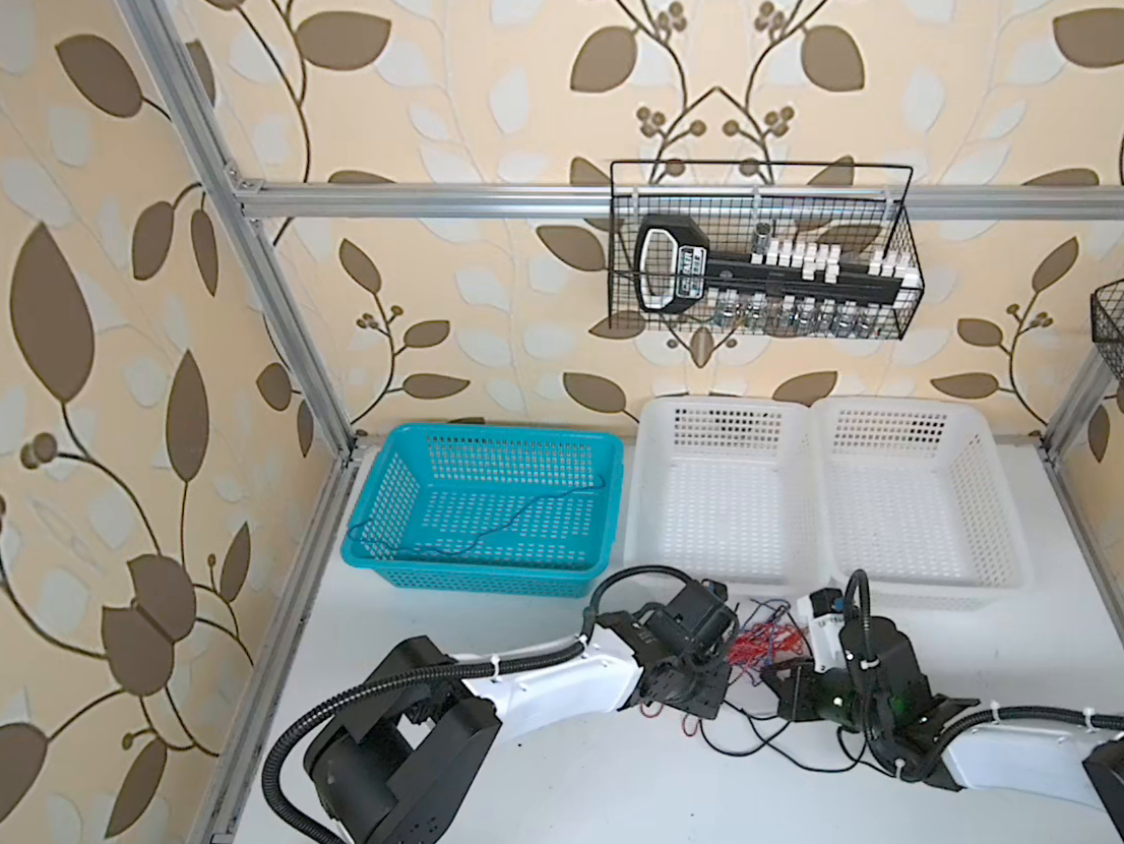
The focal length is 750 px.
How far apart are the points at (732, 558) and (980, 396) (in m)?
0.489
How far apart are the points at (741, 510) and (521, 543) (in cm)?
33.2
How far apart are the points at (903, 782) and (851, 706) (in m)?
0.104
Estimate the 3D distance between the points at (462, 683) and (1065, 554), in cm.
93.0
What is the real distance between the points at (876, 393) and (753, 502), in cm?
26.9
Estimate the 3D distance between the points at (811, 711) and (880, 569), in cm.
31.0
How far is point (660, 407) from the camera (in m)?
1.150
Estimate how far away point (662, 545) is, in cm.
109.8
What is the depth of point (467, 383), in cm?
117.5
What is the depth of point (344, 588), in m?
1.050
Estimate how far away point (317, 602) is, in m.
1.050
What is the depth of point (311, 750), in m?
0.498
